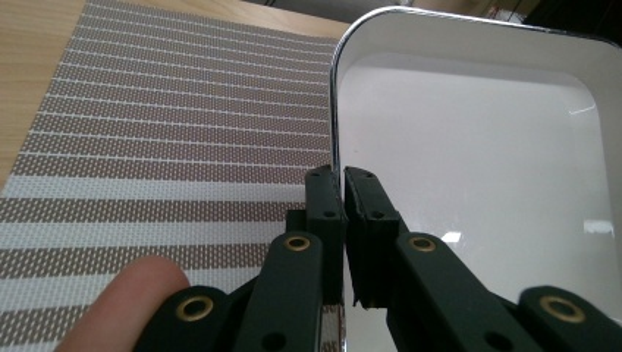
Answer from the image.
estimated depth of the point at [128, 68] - 7.5 in.
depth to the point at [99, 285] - 4.8 in.
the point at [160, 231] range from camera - 5.6 in.
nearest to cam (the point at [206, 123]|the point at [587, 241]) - The point at [587, 241].
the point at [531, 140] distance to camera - 6.4 in.
